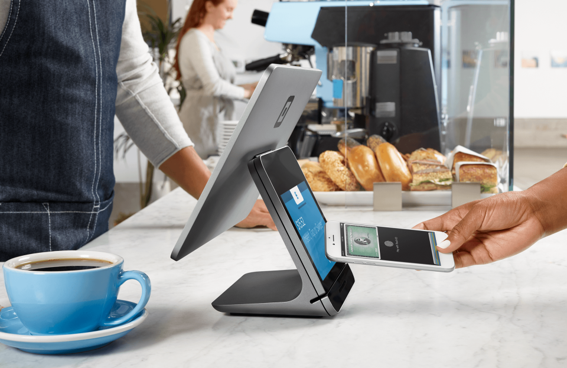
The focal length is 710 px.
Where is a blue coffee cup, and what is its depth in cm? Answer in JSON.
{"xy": [69, 292], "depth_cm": 63.4}
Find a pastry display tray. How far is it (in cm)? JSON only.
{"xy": [405, 197], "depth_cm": 133.6}
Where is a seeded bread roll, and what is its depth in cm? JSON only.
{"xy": [393, 165], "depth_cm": 132.3}
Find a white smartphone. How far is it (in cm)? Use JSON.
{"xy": [386, 247], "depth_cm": 77.3}
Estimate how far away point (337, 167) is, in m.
1.37
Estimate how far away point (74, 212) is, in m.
1.03
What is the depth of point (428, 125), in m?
1.38
